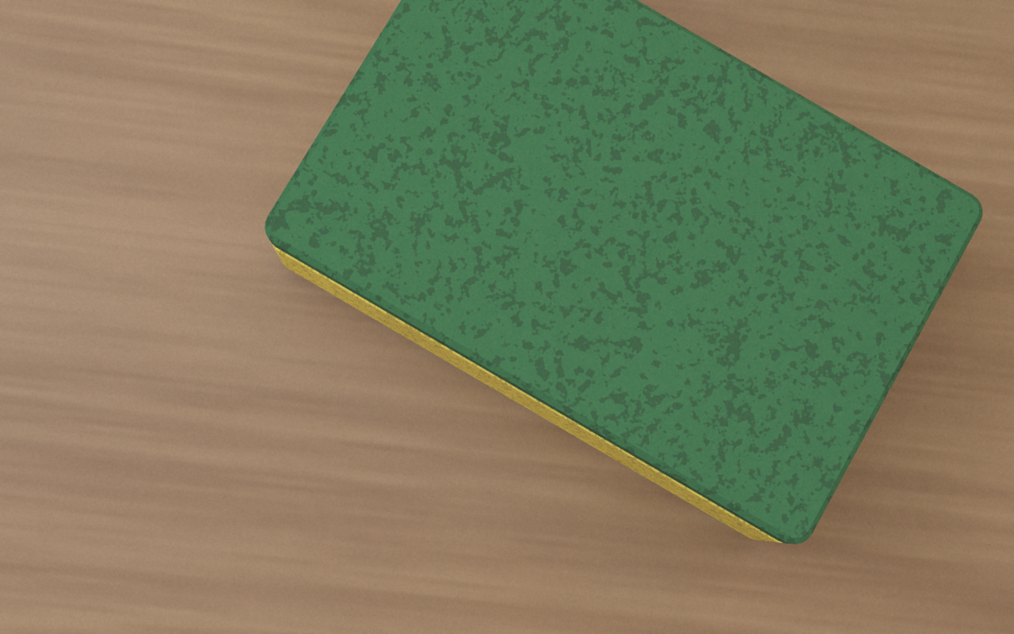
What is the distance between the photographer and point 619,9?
0.24 meters

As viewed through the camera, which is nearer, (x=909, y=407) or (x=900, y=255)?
(x=900, y=255)

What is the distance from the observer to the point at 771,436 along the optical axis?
233 mm

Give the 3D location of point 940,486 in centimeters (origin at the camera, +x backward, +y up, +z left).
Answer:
(-26.3, -3.0, -7.7)

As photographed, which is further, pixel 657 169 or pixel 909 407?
pixel 909 407

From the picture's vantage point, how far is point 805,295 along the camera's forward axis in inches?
9.30

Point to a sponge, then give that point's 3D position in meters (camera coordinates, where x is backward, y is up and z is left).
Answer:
(630,242), at (-0.236, 0.012, -0.020)

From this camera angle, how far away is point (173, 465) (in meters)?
0.26

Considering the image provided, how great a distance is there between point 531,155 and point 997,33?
9.9cm

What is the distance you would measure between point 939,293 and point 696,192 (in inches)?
1.68

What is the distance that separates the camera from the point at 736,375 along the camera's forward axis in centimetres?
23.4

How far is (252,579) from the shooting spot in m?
0.25

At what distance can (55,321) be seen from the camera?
257mm

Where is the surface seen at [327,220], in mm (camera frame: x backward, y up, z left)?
(-233, 15, 28)

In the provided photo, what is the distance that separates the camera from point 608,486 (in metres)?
0.26

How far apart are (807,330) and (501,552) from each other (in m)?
0.07

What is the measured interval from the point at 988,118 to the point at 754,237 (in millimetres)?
65
